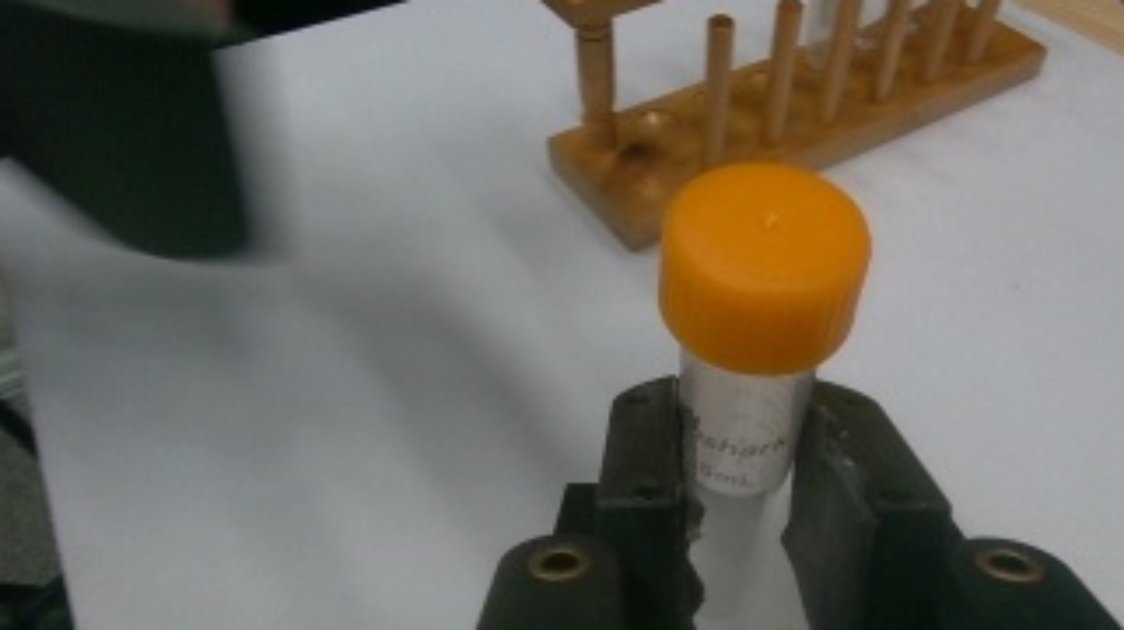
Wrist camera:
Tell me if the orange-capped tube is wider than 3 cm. No.
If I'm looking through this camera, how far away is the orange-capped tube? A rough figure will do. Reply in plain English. The estimated depth of the orange-capped tube from the camera is 6 cm.
